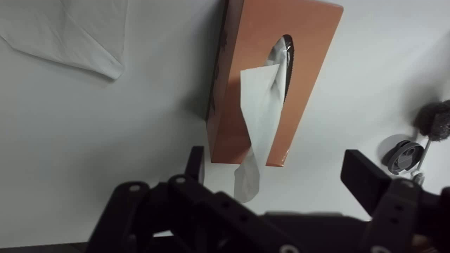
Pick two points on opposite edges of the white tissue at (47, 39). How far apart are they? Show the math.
True span ~ 16.2 cm
Edges: (4, 39), (123, 39)
Span in pixels = 123 - 4 = 119 px
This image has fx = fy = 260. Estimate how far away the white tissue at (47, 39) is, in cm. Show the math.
Distance = focal length * true span / span in pixels = 260 * 16.2 / 119 = 35.4 cm
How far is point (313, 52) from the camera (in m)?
0.314
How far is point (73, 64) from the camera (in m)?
0.384
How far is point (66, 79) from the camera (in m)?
0.406
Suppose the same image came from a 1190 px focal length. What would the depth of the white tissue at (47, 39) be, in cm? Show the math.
Distance = focal length * true span / span in pixels = 1190 * 16.2 / 119 = 162.0 cm
